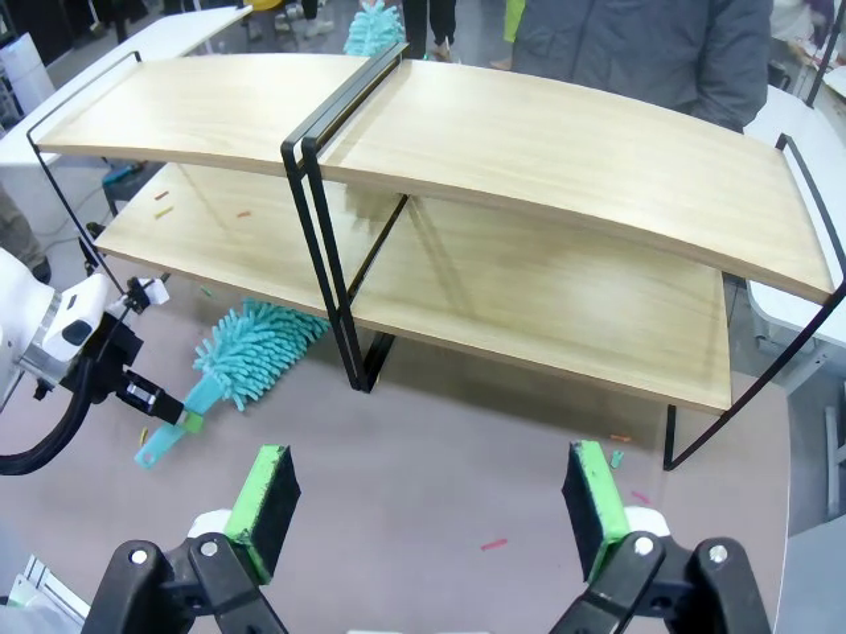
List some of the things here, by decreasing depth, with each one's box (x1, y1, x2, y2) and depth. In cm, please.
white table: [0, 7, 252, 168]; 153.5 cm
white table: [746, 87, 846, 392]; 102.4 cm
green paper scrap: [181, 412, 204, 433]; 51.2 cm

